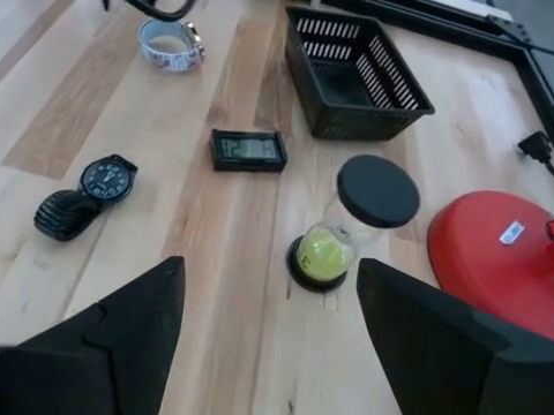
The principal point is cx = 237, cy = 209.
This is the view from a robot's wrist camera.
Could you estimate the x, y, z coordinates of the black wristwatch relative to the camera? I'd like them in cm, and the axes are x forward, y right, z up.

(24.4, -10.7, 0.1)

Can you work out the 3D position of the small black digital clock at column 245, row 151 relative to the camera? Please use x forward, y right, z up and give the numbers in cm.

(31.9, 0.7, 4.9)

